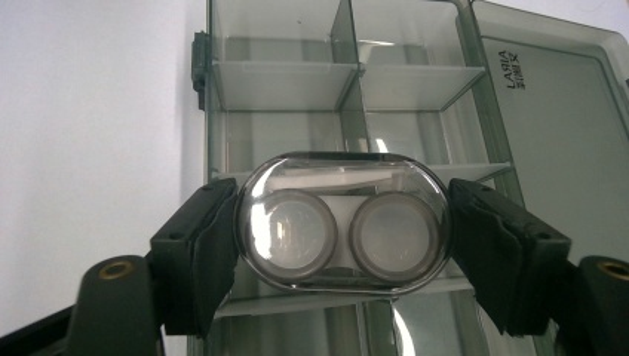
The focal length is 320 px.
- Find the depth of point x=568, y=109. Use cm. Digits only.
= 19.7
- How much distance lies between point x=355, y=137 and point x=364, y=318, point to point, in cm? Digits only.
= 8.5
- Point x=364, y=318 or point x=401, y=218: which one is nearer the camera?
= point x=401, y=218
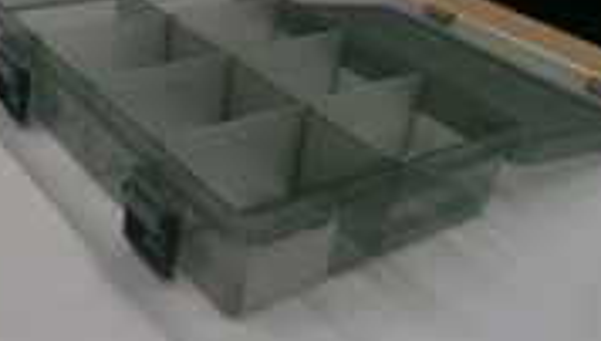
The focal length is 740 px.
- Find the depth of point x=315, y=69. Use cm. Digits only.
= 33.6
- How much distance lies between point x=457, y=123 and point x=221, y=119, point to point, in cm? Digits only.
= 9.6
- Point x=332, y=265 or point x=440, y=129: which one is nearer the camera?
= point x=332, y=265
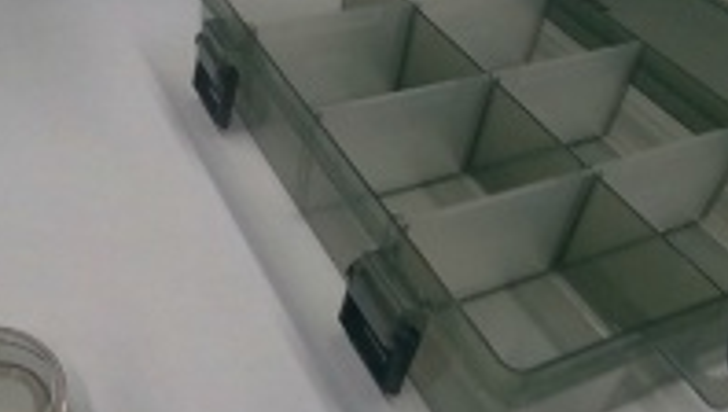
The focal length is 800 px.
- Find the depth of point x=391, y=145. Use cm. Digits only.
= 25.2
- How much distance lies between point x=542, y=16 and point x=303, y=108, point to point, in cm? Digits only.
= 13.2
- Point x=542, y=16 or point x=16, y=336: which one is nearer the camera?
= point x=16, y=336
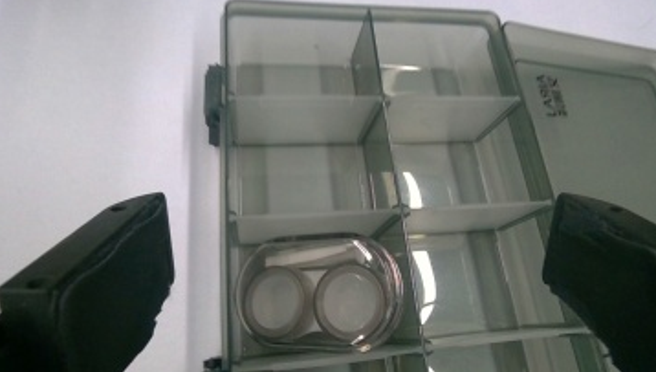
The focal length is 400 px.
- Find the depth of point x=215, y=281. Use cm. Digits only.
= 17.0
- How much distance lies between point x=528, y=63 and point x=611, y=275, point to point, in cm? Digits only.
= 17.3
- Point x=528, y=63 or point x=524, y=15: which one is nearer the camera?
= point x=528, y=63
